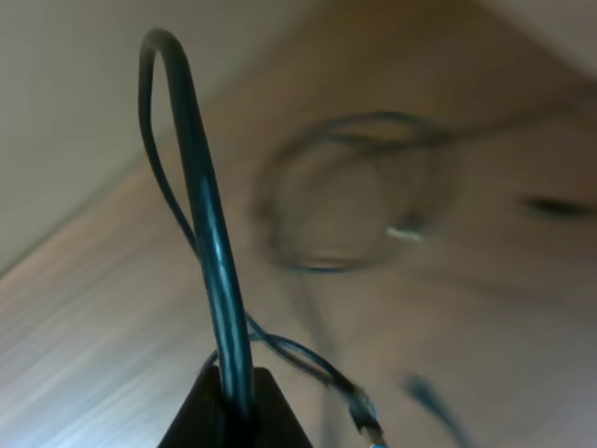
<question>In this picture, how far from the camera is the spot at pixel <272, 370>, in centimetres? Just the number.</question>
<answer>47.5</answer>
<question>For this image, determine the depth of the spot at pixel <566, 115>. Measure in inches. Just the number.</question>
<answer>19.5</answer>
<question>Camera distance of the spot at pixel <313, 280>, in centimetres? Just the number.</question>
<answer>49.4</answer>
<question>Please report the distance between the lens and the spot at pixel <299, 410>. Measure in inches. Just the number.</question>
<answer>18.1</answer>
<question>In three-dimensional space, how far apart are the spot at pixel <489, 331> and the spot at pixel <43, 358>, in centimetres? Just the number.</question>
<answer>51.9</answer>
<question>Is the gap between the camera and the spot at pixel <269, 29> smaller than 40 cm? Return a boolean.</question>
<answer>false</answer>
